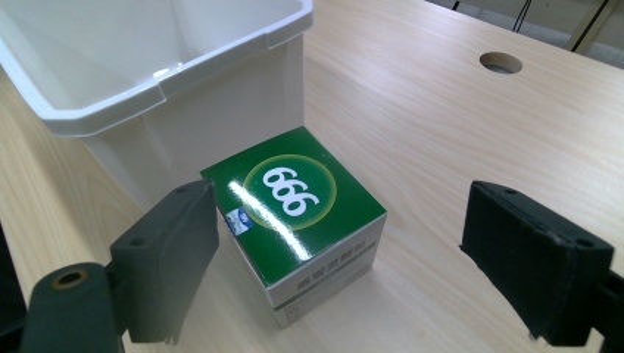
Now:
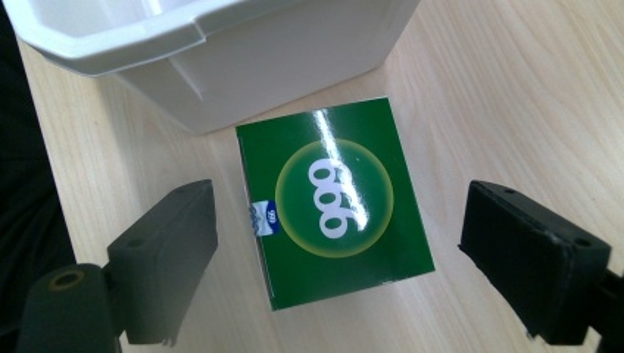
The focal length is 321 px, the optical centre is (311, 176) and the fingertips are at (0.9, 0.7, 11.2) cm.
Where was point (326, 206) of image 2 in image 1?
[284, 196]
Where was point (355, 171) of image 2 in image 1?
[299, 170]
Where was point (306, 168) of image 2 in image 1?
[261, 178]
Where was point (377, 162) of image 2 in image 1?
[313, 160]
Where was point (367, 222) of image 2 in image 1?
[319, 198]
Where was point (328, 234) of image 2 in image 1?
[293, 213]
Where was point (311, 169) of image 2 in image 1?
[265, 178]
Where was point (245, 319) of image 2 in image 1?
out of view
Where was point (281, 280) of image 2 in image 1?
[265, 261]
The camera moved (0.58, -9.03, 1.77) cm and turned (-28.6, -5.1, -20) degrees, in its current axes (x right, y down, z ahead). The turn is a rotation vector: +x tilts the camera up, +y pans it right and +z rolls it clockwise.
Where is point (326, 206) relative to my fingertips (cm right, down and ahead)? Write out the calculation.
Same point in image 1: (284, 196)
Lens distortion: small
Without the rotation = (284, 196) rotated by (28.6, 5.1, 20) degrees = (336, 23)
Parallax in y = 23 - 206 = -183 px
Pixels from centre = 23 - 176 = -153 px
Depth = (focal length × move down - pixels from centre × move ahead) / parallax = (321 × (-9.03) - (-153) × 1.77) / (-183) = (-2898.63 - (-270.81)) / (-183) = -2627.82 / (-183) = 14.4 cm
Right of the camera = (x - centre x) × depth / focal length = (326 - 311) × 14.4 / 321 = 0.7 cm
Down from the camera = (y - centre y) × depth / focal length = (206 - 176) × 14.4 / 321 = 1.3 cm
From the fingertips = (right, down, depth) - fingertips = (0.7, 1.3, 14.4) - (0.9, 0.7, 11.2) = (-0.2, 0.6, 3.2) cm
Would closing now pinch that exact spot? no
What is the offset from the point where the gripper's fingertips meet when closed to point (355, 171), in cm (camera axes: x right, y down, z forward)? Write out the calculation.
Same point in image 1: (299, 170)
Lens distortion: small
Without the rotation = (299, 170) rotated by (28.6, 5.1, 20) degrees = (362, -2)
Parallax in y = -2 - 171 = -173 px
Pixels from centre = -2 - 176 = -178 px
Depth = (focal length × move down - pixels from centre × move ahead) / parallax = (321 × (-9.03) - (-178) × 1.77) / (-173) = (-2898.63 - (-315.06)) / (-173) = -2583.57 / (-173) = 14.9 cm
Right of the camera = (x - centre x) × depth / focal length = (355 - 311) × 14.9 / 321 = 2.0 cm
Down from the camera = (y - centre y) × depth / focal length = (171 - 176) × 14.9 / 321 = -0.2 cm
From the fingertips = (right, down, depth) - fingertips = (2.0, -0.2, 14.9) - (0.9, 0.7, 11.2) = (1.1, -0.9, 3.7) cm
Would closing now pinch that exact spot? no
